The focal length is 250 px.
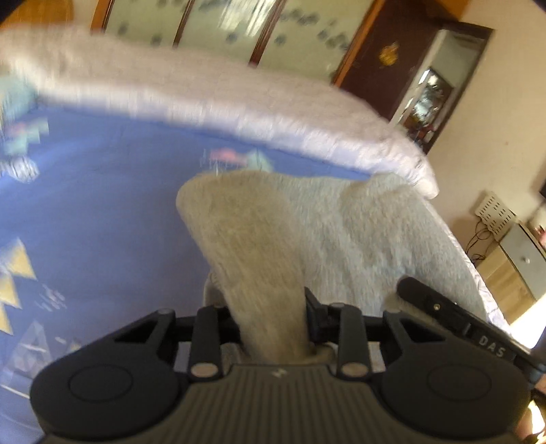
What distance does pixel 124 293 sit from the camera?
25.1cm

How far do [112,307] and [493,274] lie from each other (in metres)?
1.48

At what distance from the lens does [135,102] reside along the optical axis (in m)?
0.52

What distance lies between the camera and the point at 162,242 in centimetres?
32.6

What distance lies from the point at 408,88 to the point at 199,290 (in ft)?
9.57

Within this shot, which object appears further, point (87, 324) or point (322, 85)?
point (322, 85)

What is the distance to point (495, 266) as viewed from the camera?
0.94m

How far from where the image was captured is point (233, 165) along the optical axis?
1.784ft

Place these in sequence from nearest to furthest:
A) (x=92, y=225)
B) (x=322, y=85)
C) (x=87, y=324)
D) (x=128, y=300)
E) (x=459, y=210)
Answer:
(x=87, y=324) < (x=128, y=300) < (x=92, y=225) < (x=322, y=85) < (x=459, y=210)

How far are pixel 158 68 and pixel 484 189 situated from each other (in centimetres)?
200.6

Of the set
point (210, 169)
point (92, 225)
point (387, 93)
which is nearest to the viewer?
point (92, 225)

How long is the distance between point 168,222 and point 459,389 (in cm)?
38.1

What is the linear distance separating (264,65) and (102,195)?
72.30 inches

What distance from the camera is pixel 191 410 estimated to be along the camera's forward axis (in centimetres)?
4.5

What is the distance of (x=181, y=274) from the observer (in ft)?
1.00

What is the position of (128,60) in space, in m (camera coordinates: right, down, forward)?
(-0.609, -0.705, 0.714)

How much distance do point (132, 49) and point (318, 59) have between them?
1420 mm

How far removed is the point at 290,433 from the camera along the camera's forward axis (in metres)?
0.04

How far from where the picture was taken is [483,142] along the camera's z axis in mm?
1337

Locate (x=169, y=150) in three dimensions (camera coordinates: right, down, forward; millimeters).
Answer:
(-234, -181, 490)

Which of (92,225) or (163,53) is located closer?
(92,225)

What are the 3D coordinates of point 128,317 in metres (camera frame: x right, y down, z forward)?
(-0.166, 0.090, 0.234)

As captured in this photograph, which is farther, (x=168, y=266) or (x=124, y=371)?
(x=168, y=266)
